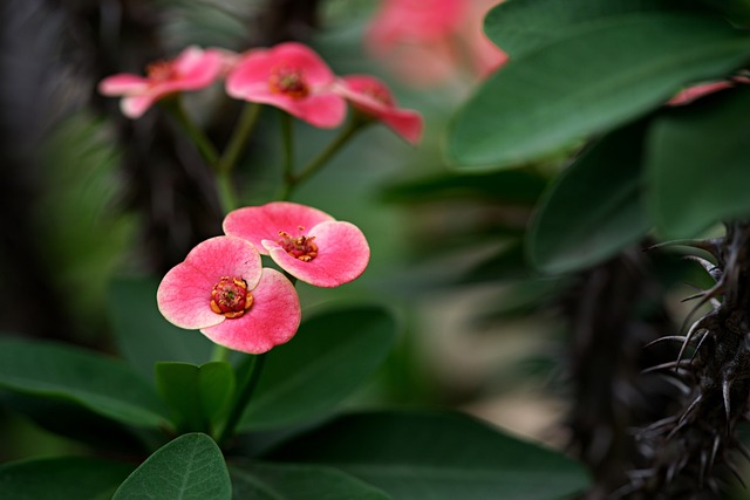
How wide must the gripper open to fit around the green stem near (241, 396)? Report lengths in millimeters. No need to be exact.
around 3 mm
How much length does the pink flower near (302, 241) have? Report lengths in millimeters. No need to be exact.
around 31 mm
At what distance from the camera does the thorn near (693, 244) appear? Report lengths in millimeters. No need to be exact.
around 264 mm
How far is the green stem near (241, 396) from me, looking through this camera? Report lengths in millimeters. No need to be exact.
around 286 mm
